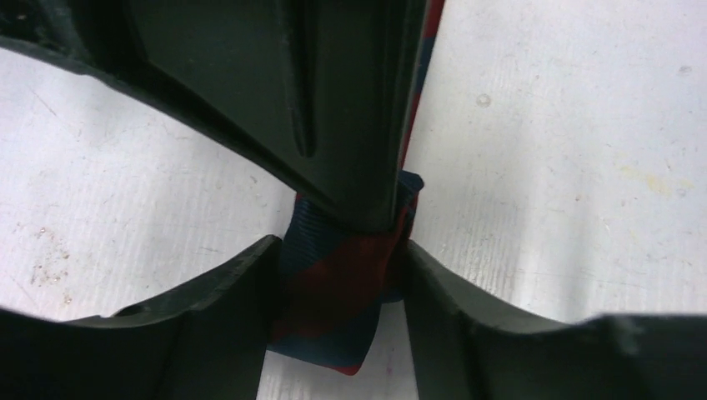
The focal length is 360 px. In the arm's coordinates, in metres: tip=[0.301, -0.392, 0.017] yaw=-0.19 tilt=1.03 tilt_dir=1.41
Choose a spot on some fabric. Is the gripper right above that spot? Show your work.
Fabric: pixel (339, 264)
Where the gripper would land: (339, 245)
Gap right in the picture ≈ 0.003 m
Gap up in the picture ≈ -0.006 m
Picture right, in the arm's axes = (cos(yaw), sin(yaw)) = (cos(-0.19), sin(-0.19)) = (0.982, -0.189)
Picture up, in the arm's axes = (-sin(yaw), cos(yaw)) = (0.189, 0.982)
Move = gap right × picture right + gap up × picture up = 0.003 × (0.982, -0.189) + (-0.006) × (0.189, 0.982) = (0.002, -0.006) m
Goal = tip + move = (0.301, -0.392) + (0.002, -0.006) = (0.303, -0.398) m
Distance to move = √(0.002² + (-0.006)²) = 0.006 m
Lined up (within 0.02 m)? 0.006 < 0.02, so yes
